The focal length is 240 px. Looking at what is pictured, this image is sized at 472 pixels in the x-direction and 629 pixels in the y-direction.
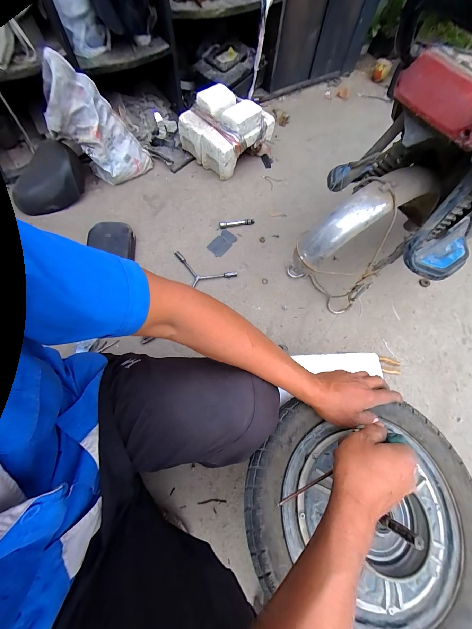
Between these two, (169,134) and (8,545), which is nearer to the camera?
(8,545)

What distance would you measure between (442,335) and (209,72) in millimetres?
1787

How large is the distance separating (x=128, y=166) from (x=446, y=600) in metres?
1.38

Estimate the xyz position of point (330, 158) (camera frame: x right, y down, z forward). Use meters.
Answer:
(0.484, -0.795, 1.208)

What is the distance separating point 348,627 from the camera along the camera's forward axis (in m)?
0.20

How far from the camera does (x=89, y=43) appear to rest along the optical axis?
0.84 m

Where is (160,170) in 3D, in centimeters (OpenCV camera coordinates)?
(-34.4, -65.5, 107.4)

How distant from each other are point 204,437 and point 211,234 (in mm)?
794

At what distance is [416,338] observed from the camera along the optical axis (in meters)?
0.81

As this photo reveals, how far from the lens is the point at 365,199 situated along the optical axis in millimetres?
492

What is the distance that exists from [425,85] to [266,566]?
0.68 m

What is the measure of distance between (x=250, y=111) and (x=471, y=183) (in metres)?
1.01

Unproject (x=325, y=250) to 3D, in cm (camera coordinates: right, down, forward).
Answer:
(20.8, -14.7, 54.7)

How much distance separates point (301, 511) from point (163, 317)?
1.144ft

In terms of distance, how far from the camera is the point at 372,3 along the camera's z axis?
4.312 ft

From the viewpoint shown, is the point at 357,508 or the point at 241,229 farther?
the point at 241,229

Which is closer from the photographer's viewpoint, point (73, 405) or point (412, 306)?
point (73, 405)

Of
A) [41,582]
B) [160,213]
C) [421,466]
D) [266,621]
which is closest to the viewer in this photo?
[266,621]

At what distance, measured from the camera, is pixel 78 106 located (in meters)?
0.76

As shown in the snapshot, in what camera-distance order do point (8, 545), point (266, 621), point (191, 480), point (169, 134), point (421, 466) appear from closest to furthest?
1. point (8, 545)
2. point (266, 621)
3. point (421, 466)
4. point (191, 480)
5. point (169, 134)

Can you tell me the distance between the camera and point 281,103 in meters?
1.66

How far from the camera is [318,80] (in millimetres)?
1708

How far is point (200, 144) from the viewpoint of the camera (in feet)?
3.36
